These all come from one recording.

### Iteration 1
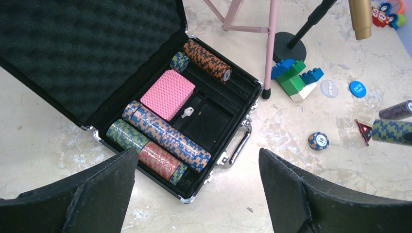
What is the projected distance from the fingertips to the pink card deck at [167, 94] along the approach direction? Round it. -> 0.23 m

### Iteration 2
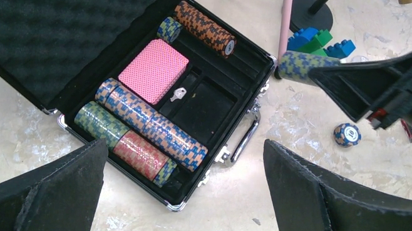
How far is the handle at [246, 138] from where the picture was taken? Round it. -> 0.43 m

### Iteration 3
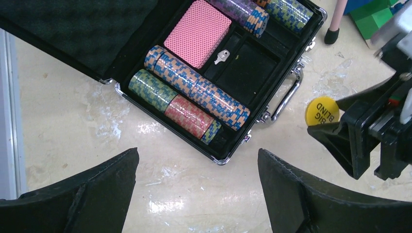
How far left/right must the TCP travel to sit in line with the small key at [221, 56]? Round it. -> 0.03 m to the right

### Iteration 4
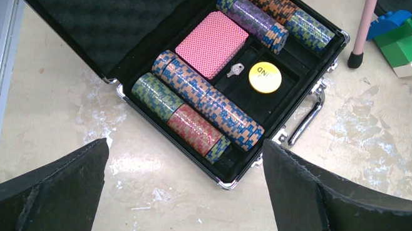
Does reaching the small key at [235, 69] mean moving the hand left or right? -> right
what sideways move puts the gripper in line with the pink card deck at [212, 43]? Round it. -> 0.03 m to the right
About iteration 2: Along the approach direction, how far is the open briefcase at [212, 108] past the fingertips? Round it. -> 0.20 m

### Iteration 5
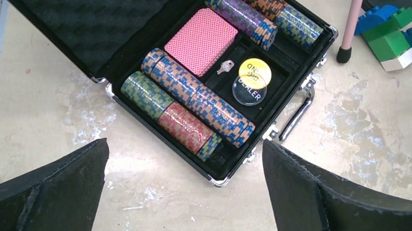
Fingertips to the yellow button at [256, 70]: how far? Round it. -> 0.29 m
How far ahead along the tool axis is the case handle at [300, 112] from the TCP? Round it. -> 0.17 m
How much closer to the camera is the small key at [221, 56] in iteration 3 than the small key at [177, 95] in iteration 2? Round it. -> 0.08 m
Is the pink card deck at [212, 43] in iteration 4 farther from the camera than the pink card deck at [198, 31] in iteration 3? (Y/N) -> Y
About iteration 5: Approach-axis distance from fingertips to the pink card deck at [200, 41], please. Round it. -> 0.25 m
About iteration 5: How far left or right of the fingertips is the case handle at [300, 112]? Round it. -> 0.16 m to the right
